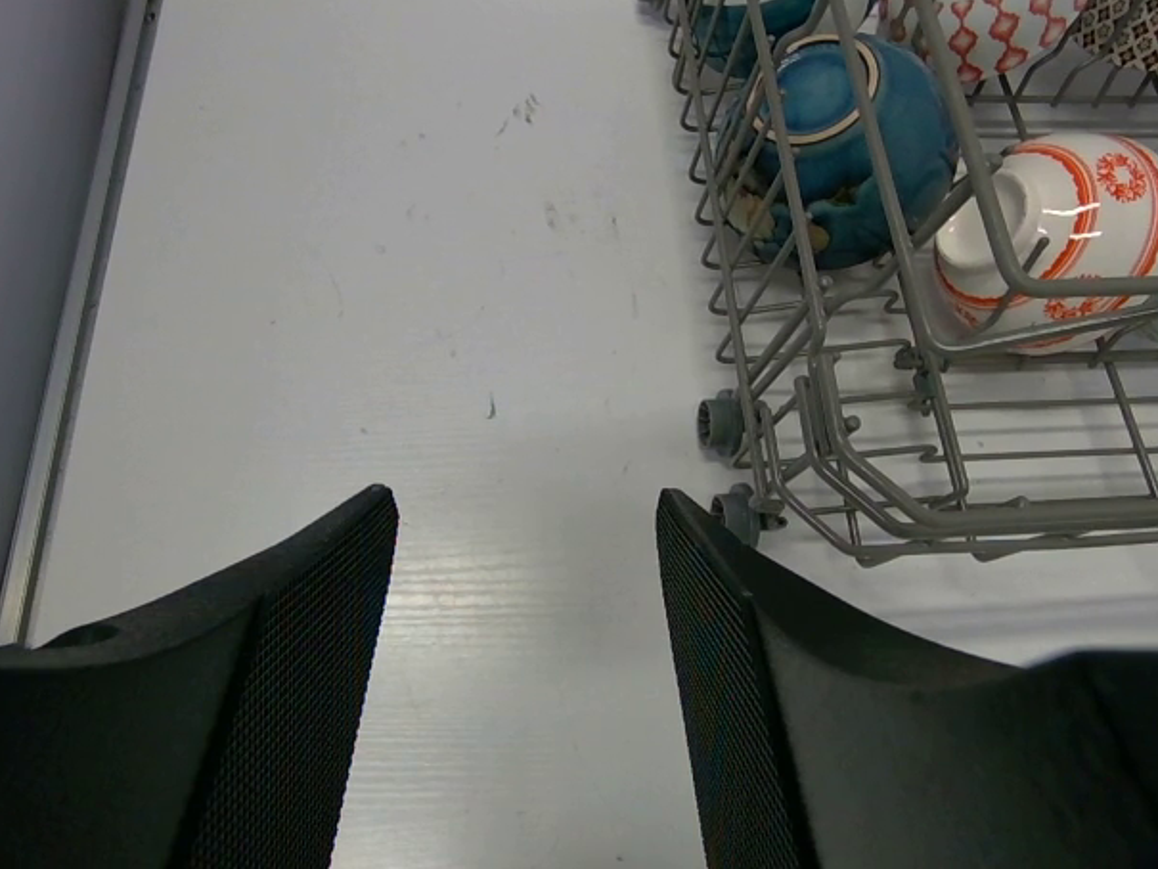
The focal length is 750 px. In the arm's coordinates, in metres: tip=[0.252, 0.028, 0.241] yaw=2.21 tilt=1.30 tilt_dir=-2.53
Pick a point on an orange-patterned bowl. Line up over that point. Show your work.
Orange-patterned bowl: pixel (1084, 190)
Going straight down, the gripper lands at: (506, 646)
Gap right in the image ≈ 0.255 m
Gap up in the image ≈ 0.189 m
Image right, in the arm's axes = (cos(yaw), sin(yaw)) = (cos(2.21), sin(2.21)) = (-0.597, 0.803)
Image up, in the arm's axes = (-sin(yaw), cos(yaw)) = (-0.803, -0.597)
Move = gap right × image right + gap up × image up = 0.255 × (-0.597, 0.803) + 0.189 × (-0.803, -0.597) = (-0.304, 0.092) m
Target = tip + move = (0.252, 0.028) + (-0.304, 0.092) = (-0.052, 0.120) m
Length of the move = √((-0.304)² + 0.092²) = 0.318 m
Lined up to begin with (within 0.02 m)? 0.318 ≥ 0.02, so no
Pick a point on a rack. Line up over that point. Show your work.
Rack: pixel (881, 423)
Going straight down, the gripper lands at: (506, 646)
Gap right in the image ≈ 0.204 m
Gap up in the image ≈ 0.121 m
Image right, in the arm's axes = (cos(yaw), sin(yaw)) = (cos(2.21), sin(2.21)) = (-0.597, 0.803)
Image up, in the arm's axes = (-sin(yaw), cos(yaw)) = (-0.803, -0.597)
Move = gap right × image right + gap up × image up = 0.204 × (-0.597, 0.803) + 0.121 × (-0.803, -0.597) = (-0.219, 0.092) m
Target = tip + move = (0.252, 0.028) + (-0.219, 0.092) = (0.033, 0.120) m
Length of the move = √((-0.219)² + 0.092²) = 0.238 m
Lined up to begin with (within 0.02 m)? 0.238 ≥ 0.02, so no
